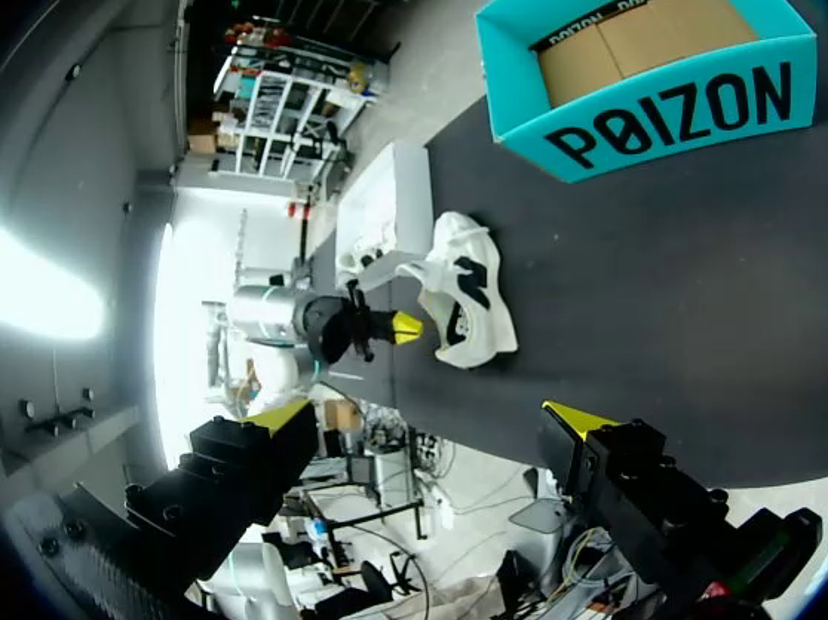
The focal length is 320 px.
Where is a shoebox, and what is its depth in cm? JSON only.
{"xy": [607, 61], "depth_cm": 31.7}
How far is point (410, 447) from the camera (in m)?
1.99
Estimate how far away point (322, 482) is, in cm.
194.3
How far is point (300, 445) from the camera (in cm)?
10.2
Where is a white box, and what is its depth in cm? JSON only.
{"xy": [386, 212], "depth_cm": 85.8}
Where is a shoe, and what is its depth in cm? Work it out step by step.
Pixel: (459, 272)
Endpoints: (423, 307), (498, 273)
Size in the image = √((498 − 423)² + (307 − 273)²) = 82 px
Real size ≈ 13.5 cm
Distance = focal length × real size / size in the image = 320 × 13.5 / 82 = 52.7 cm
